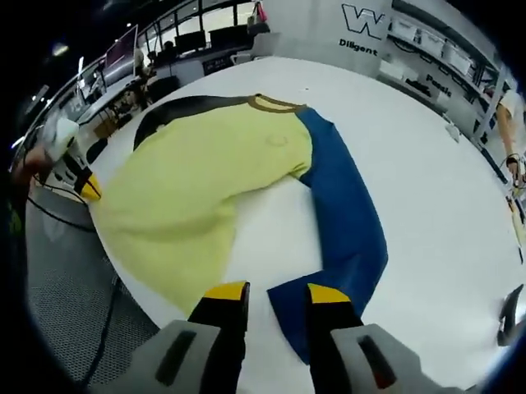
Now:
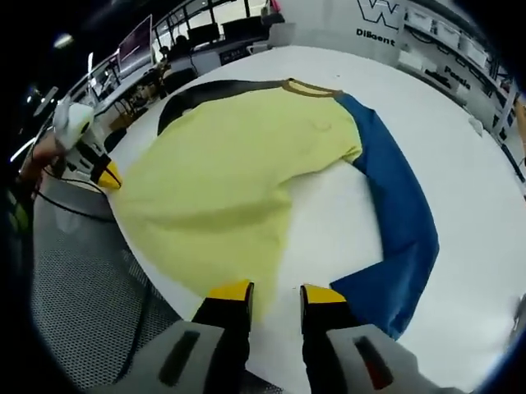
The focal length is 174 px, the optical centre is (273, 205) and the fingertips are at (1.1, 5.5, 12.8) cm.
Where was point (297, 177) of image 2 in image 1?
[246, 193]
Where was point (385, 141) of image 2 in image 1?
[339, 154]
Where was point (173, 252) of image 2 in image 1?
[143, 260]
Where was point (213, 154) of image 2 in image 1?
[177, 172]
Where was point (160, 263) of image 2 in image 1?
[134, 270]
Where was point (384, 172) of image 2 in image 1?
[331, 186]
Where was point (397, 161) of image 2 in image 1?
[347, 174]
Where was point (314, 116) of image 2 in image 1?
[273, 131]
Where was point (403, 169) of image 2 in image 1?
[353, 182]
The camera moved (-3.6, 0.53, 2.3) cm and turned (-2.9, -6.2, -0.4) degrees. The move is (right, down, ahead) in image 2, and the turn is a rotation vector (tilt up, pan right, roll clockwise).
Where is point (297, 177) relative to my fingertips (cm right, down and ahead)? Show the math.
In image 1: (246, 193)
Lens distortion: small
With the camera's turn undone = (246, 193) rotated by (2.9, 6.2, 0.4) degrees = (265, 184)
Parallax in x = 265 - 297 = -32 px
Pixels from centre = 265 - 273 = -8 px
Depth = (focal length × move right - pixels from centre × move ahead) / parallax = (174 × (-3.6) - (-8) × 2.3) / (-32) = (-626.4 - (-18.4)) / (-32) = -608 / (-32) = 19.0 cm
Right of the camera ≈ 2.8 cm
Down from the camera ≈ -3.1 cm
Offset = (right, down, depth) - fingertips = (2.8, -3.1, 19.0) - (1.1, 5.5, 12.8) = (1.7, -8.6, 6.2) cm
Would the fingertips close on that exact spot? no
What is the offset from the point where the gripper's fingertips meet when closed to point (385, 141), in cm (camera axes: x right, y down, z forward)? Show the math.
In image 1: (339, 154)
Lens distortion: too large to triangulate
Estimated depth ≈ 19.6 cm
Right of the camera ≈ 15.9 cm
Down from the camera ≈ -9.0 cm
Offset = (right, down, depth) - fingertips = (15.9, -9.0, 19.6) - (1.1, 5.5, 12.8) = (14.8, -14.5, 6.8) cm
Would the fingertips close on that exact spot? no
